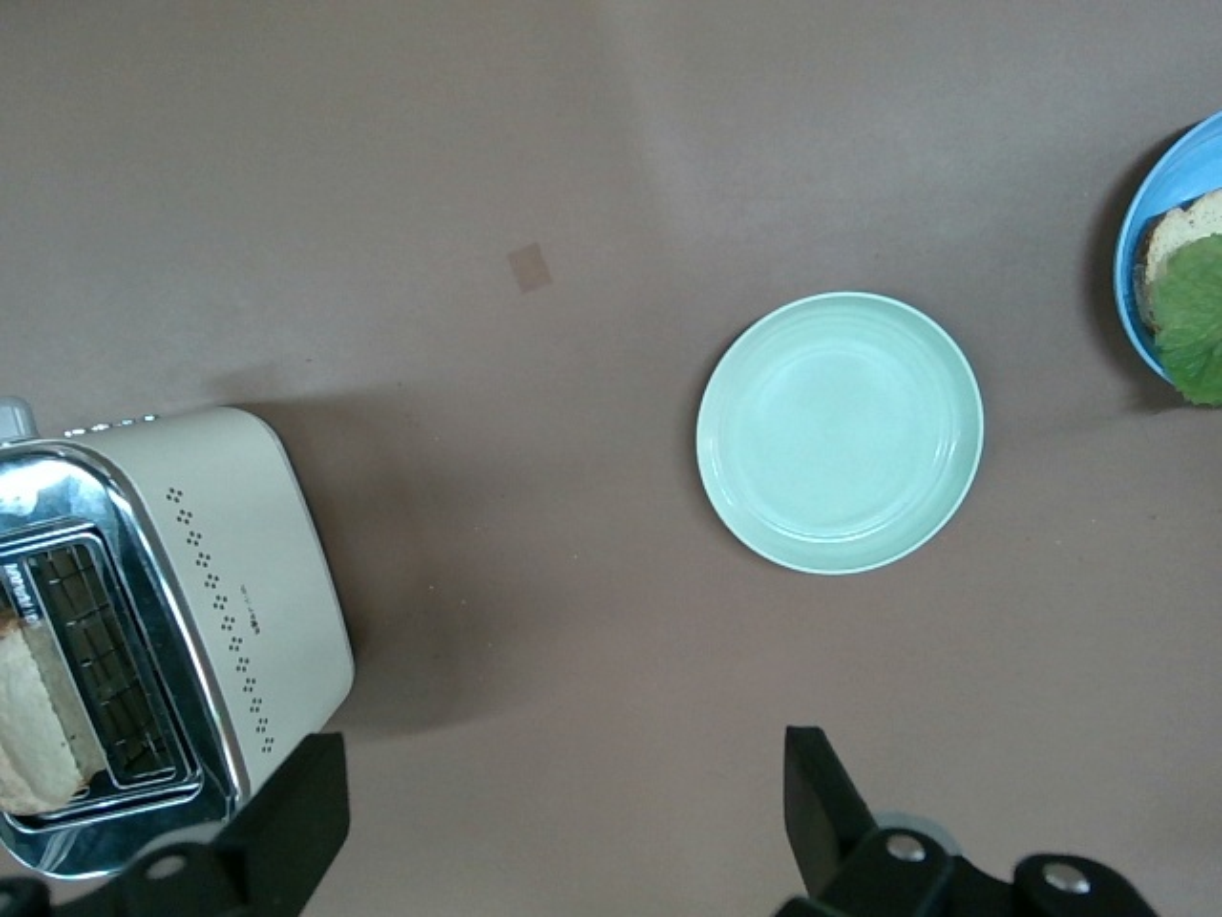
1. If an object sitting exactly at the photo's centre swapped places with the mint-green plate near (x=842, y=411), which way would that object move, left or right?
right
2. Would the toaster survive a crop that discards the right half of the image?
yes
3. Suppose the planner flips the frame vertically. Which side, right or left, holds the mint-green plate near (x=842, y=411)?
right
